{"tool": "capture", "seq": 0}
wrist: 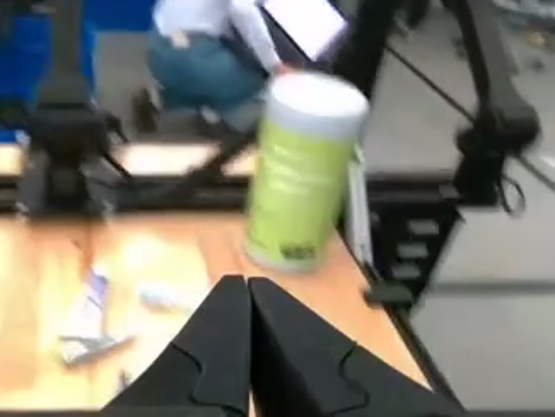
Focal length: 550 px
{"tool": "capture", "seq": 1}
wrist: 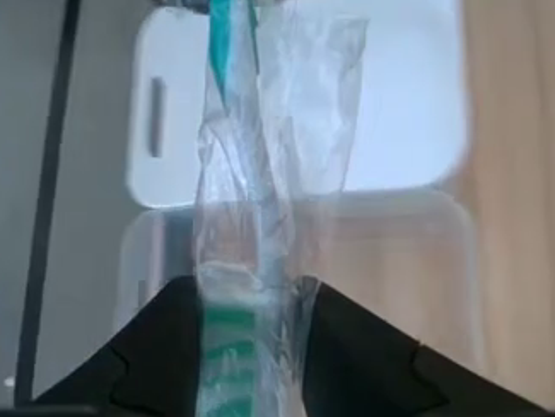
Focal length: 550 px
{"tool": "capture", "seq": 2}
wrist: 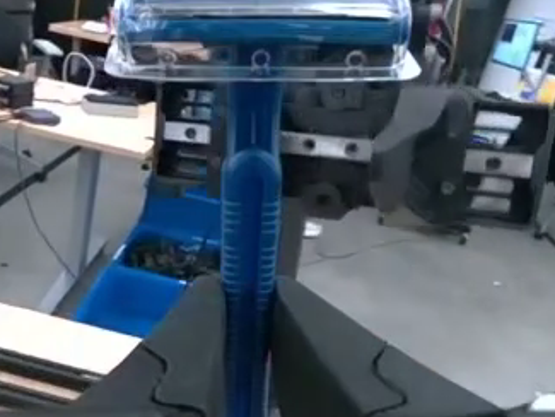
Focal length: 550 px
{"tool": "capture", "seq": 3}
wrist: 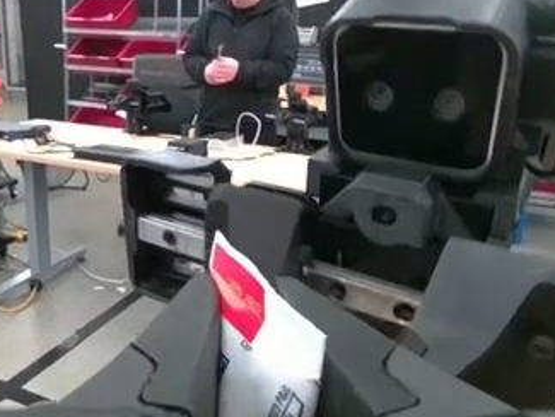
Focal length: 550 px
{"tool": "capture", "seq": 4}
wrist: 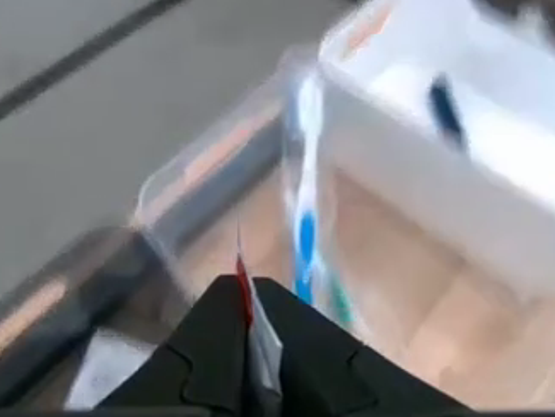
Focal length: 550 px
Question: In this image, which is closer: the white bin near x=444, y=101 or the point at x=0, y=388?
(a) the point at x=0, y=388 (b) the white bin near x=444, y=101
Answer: (a)

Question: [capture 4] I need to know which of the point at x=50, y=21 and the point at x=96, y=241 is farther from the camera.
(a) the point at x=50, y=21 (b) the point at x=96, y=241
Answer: (a)

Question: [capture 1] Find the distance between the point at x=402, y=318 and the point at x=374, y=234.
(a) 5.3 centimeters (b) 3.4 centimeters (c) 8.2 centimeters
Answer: (a)

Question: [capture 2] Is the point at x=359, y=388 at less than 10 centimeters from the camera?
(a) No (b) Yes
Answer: (b)

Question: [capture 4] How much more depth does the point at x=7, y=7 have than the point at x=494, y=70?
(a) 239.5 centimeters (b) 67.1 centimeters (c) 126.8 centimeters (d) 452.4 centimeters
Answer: (c)

